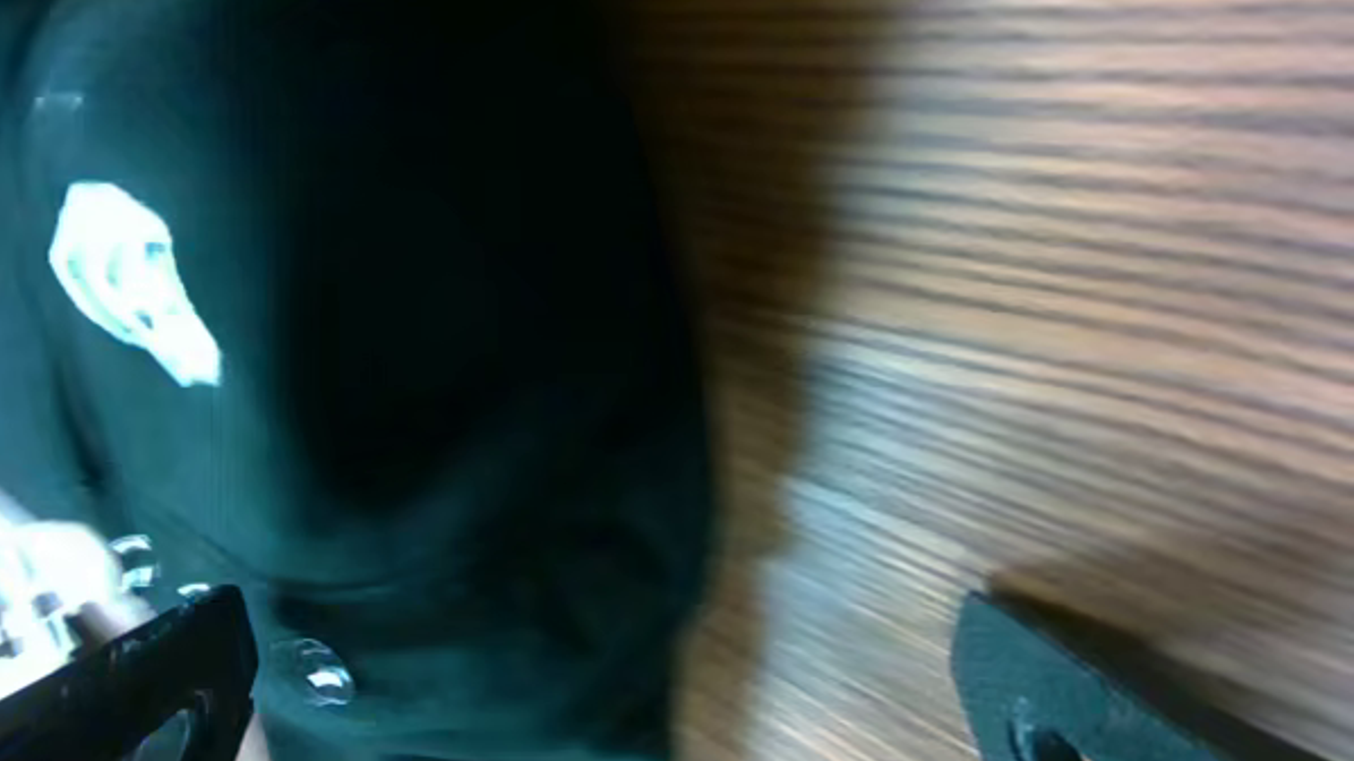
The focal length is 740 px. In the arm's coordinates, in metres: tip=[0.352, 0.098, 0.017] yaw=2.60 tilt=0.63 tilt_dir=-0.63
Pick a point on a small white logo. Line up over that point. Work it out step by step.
Small white logo: pixel (114, 261)
Spot straight below the gripper: (702, 549)
Gap right in the image ≈ -0.047 m
Gap up in the image ≈ 0.047 m
Image right, in the arm's axes = (cos(yaw), sin(yaw)) = (cos(2.60), sin(2.60)) = (-0.857, 0.516)
Image up, in the arm's axes = (-sin(yaw), cos(yaw)) = (-0.516, -0.857)
Move = gap right × image right + gap up × image up = -0.047 × (-0.857, 0.516) + 0.047 × (-0.516, -0.857) = (0.016, -0.065) m
Goal = tip + move = (0.352, 0.098) + (0.016, -0.065) = (0.368, 0.033) m
Distance to move = √(0.016² + (-0.065)²) = 0.067 m
Lined up to begin with (within 0.02 m)? 0.067 ≥ 0.02, so no
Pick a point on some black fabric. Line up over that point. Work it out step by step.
Black fabric: pixel (431, 476)
Spot straight below the gripper: (702, 549)
Gap right in the image ≈ -0.017 m
Gap up in the image ≈ 0.022 m
Image right, in the arm's axes = (cos(yaw), sin(yaw)) = (cos(2.60), sin(2.60)) = (-0.857, 0.516)
Image up, in the arm's axes = (-sin(yaw), cos(yaw)) = (-0.516, -0.857)
Move = gap right × image right + gap up × image up = -0.017 × (-0.857, 0.516) + 0.022 × (-0.516, -0.857) = (0.003, -0.028) m
Goal = tip + move = (0.352, 0.098) + (0.003, -0.028) = (0.355, 0.070) m
Distance to move = √(0.003² + (-0.028)²) = 0.028 m
Lined up to begin with (within 0.02 m)? 0.028 ≥ 0.02, so no
